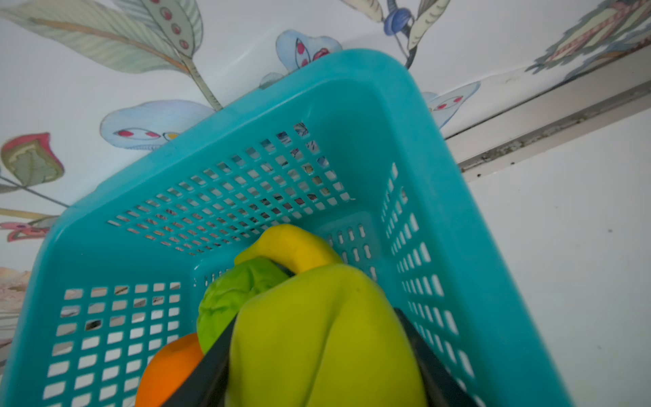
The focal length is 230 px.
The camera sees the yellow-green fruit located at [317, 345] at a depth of 7 cm.
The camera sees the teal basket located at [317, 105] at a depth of 11 cm.
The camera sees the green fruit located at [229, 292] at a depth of 14 cm.
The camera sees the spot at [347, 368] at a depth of 7 cm.
